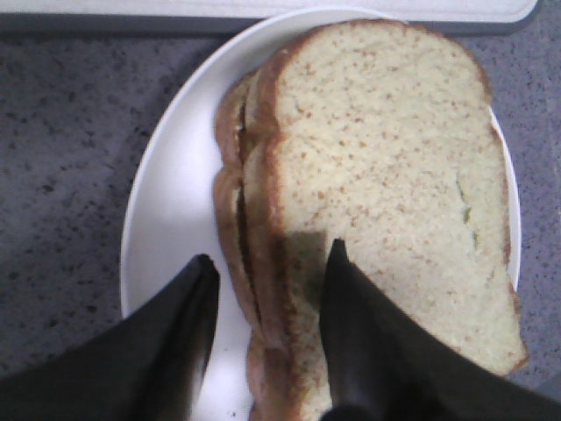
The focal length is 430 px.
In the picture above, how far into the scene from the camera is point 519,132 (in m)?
0.243

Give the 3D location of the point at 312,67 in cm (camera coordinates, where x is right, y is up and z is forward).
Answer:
(1.0, 3.7, 13.1)

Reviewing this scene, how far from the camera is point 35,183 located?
12.9 centimetres

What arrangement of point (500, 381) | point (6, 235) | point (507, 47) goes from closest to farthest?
point (500, 381), point (6, 235), point (507, 47)

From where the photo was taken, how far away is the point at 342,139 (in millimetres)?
136

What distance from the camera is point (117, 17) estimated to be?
13.4 cm

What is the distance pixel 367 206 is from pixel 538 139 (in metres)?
0.168

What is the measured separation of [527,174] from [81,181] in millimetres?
230

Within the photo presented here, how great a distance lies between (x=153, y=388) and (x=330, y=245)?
0.246 feet

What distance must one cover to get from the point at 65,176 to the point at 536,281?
249 millimetres

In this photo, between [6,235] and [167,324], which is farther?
[6,235]

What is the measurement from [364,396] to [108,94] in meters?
0.115

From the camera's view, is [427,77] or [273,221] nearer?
[273,221]

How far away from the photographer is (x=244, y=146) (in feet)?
0.447

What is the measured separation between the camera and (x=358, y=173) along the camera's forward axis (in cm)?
13.9

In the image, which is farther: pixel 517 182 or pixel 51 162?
pixel 517 182

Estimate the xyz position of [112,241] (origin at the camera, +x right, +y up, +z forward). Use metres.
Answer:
(-0.054, -0.016, 0.139)

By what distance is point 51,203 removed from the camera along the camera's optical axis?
0.430 ft

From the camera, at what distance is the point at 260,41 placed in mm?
145

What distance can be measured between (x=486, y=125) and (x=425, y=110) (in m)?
0.031

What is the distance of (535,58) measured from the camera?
251 millimetres

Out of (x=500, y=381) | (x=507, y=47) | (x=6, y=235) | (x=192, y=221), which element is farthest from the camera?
(x=507, y=47)

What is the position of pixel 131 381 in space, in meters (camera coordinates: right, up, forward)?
(-0.022, -0.028, 0.063)
